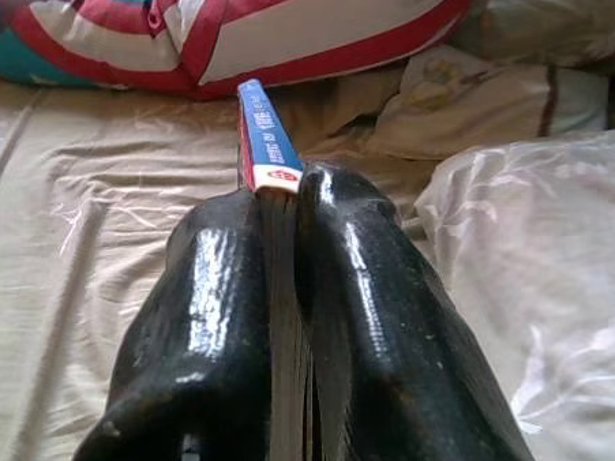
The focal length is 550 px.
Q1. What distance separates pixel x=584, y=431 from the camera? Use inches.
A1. 14.7 in.

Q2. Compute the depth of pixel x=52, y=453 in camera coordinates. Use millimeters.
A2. The camera is 435 mm from pixel x=52, y=453.

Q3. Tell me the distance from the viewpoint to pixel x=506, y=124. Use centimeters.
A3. About 72.4 cm from the camera.

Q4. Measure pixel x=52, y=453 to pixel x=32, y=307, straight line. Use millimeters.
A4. About 176 mm, straight-line.

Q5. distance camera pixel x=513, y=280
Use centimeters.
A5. 47.2 cm, roughly.

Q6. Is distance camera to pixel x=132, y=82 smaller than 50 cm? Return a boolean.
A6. false

